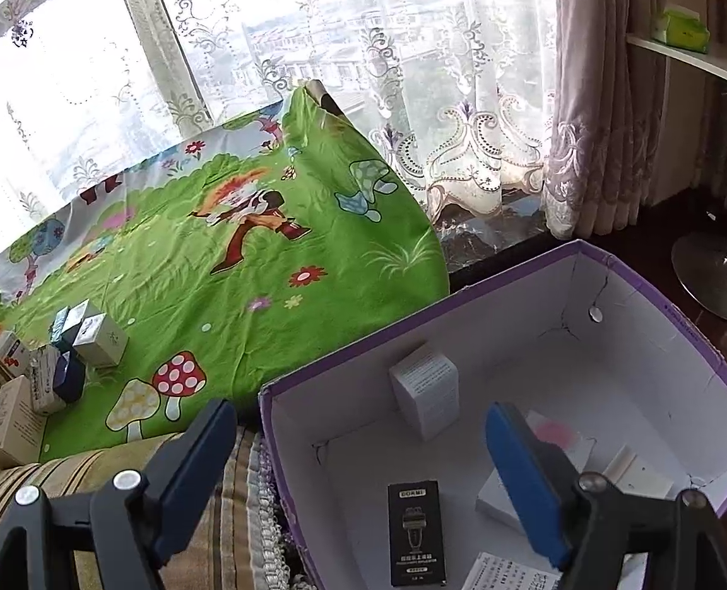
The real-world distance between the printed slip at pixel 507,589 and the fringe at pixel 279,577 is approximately 156 mm.
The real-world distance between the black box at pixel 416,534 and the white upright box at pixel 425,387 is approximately 112 mm.
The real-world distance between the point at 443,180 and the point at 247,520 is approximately 1012 mm.
